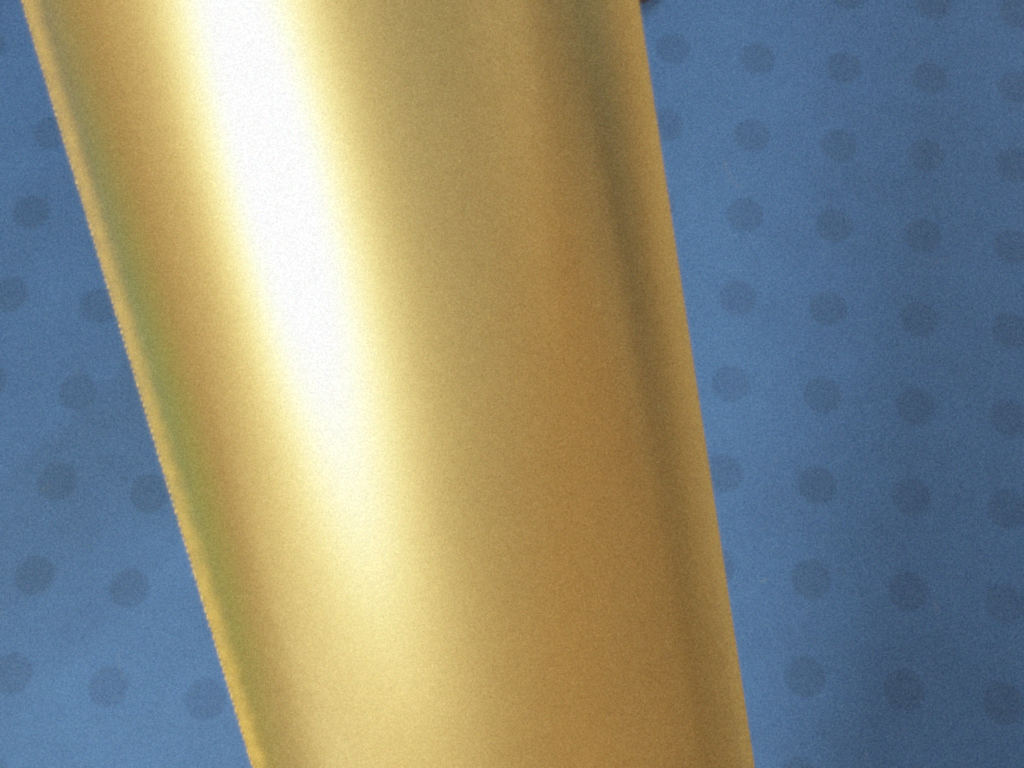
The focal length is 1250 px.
| range to the spot at <194, 300> (cm) | 11.3 |
| camera depth of the spot at <410, 339> (cm) | 11.1 |
| distance from the spot at <194, 300> to the spot at <730, 551> (cm) | 37.1 |
